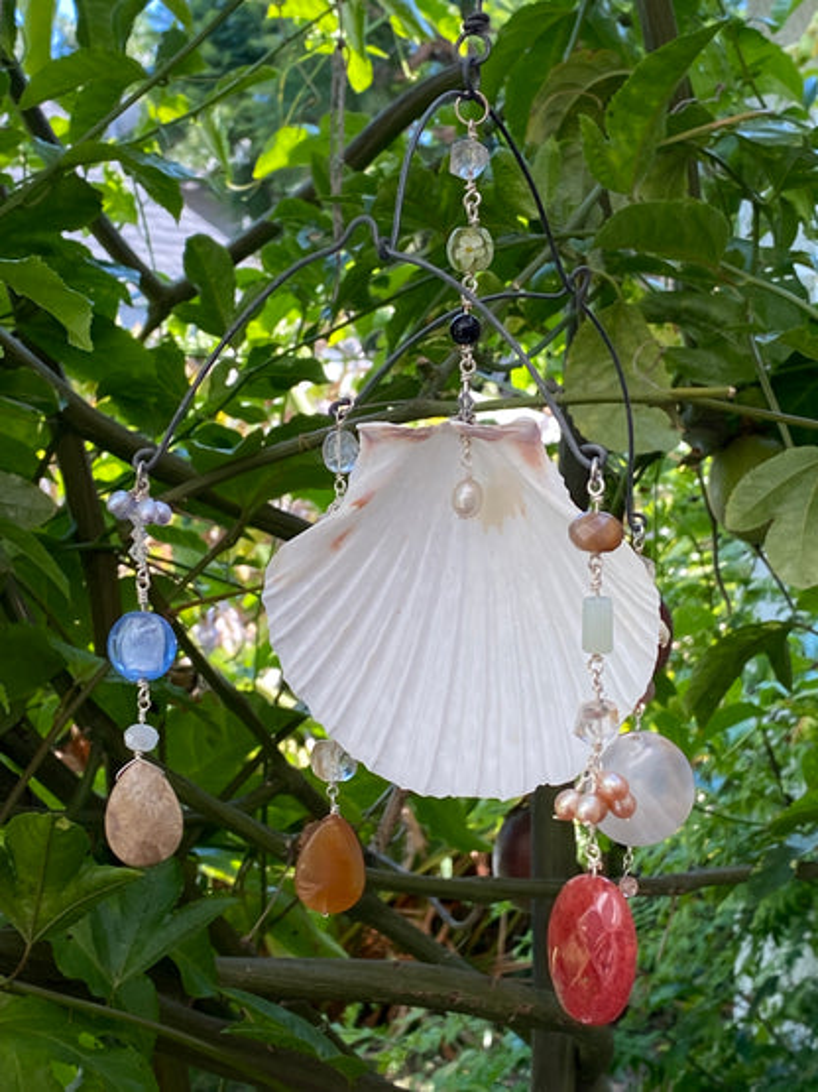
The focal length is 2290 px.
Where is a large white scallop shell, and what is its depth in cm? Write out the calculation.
Position in the image: (453, 616)
Edges: (362, 427), (559, 782)
Size in pixels = sqrt((559 - 362)^2 + (782 - 427)^2) = 406 px
True size: about 12.5 cm
Depth = focal length * true size / size in pixels = 2290 * 12.5 / 406 = 70.5 cm
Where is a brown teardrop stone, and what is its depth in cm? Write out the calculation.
Position in the image: (331, 866)
Edges: (327, 911), (335, 815)
Size in pixels = sqrt((335 - 327)^2 + (911 - 815)^2) = 96 px
True size: about 2.9 cm
Depth = focal length * true size / size in pixels = 2290 * 2.9 / 96 = 69.2 cm
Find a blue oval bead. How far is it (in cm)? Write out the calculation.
Position in the image: (142, 646)
Edges: (136, 681), (146, 610)
Size in pixels = sqrt((146 - 136)^2 + (681 - 610)^2) = 72 px
True size: about 1.9 cm
Depth = focal length * true size / size in pixels = 2290 * 1.9 / 72 = 60.4 cm
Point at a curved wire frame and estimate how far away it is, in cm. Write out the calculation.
Position in the image: (478, 305)
Edges: (274, 278), (588, 286)
Size in pixels = sqrt((588 - 274)^2 + (286 - 278)^2) = 314 px
True size: about 8.6 cm
Depth = focal length * true size / size in pixels = 2290 * 8.6 / 314 = 62.7 cm
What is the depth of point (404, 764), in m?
0.697
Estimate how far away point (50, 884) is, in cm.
65.1
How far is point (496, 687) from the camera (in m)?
0.711
